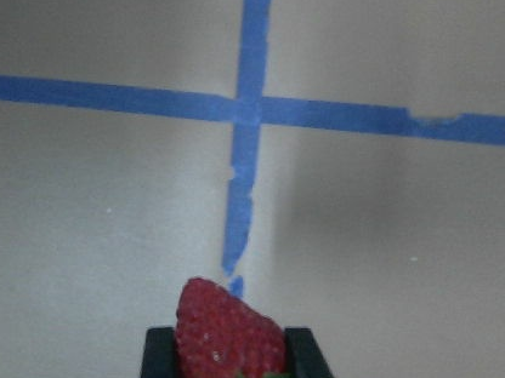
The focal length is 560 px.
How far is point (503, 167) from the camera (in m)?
0.189
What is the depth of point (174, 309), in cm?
22.1
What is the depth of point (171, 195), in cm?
21.4
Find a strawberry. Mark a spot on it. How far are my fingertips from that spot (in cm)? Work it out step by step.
Where the fingertips would meet: at (228, 363), depth ≈ 16.0 cm
Strawberry: at (228, 345), depth ≈ 13.5 cm
Forward = object depth − fingertip depth = 13.5 − 16.0 = -2.5 cm
Right of the fingertips ≈ -0.2 cm
Down from the fingertips ≈ -1.3 cm
Straight-line distance = √(forward² + right² + down²) = √((-2.5)² + (-0.2)² + (-1.3)²) = 2.8 cm
